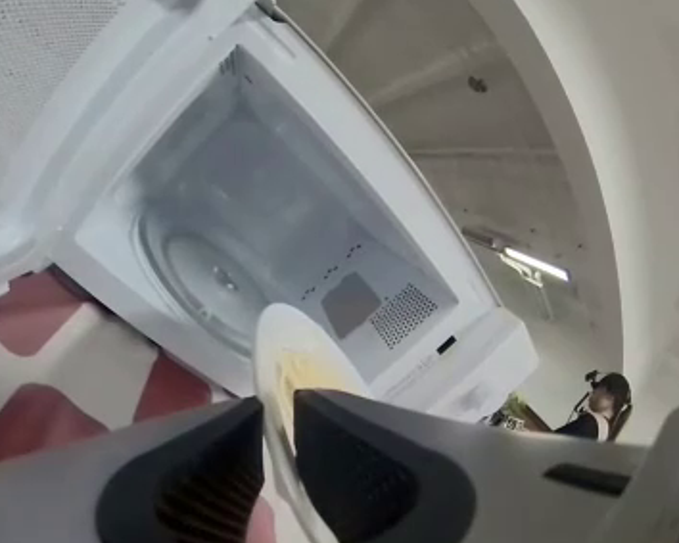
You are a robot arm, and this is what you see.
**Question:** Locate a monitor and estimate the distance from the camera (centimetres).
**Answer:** not in view

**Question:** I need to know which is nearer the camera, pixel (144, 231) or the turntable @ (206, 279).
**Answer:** pixel (144, 231)

